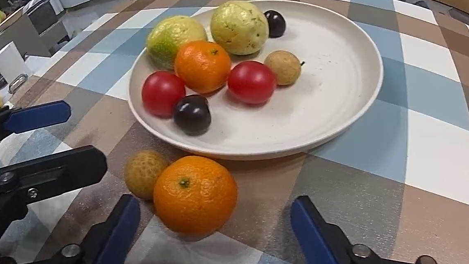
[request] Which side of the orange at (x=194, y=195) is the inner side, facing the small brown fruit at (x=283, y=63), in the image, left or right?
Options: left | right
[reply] right
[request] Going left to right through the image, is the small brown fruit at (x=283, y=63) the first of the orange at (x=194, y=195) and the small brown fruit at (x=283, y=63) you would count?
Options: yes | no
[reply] no
